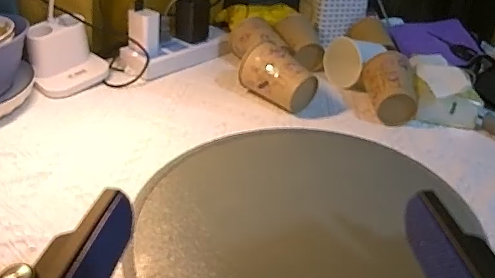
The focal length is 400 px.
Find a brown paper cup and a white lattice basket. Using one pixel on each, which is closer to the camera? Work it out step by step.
Brown paper cup: at (388, 75), depth ≈ 48.0 cm
White lattice basket: at (334, 8), depth ≈ 64.7 cm
Depths: 48.0 < 64.7
Closer to the camera: brown paper cup
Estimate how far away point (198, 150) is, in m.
0.40
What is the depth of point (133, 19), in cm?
52.9
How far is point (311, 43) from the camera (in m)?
0.58
